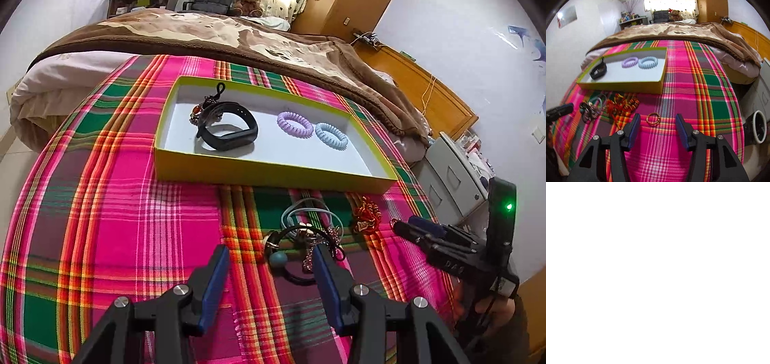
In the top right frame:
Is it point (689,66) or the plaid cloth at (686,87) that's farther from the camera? Point (689,66)
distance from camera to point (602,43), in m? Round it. About 0.60 meters
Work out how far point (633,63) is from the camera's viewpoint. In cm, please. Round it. About 23 centimeters
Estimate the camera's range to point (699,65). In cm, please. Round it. About 21 centimeters
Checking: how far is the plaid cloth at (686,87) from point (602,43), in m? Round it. About 0.87 meters
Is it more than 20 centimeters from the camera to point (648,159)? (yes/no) No
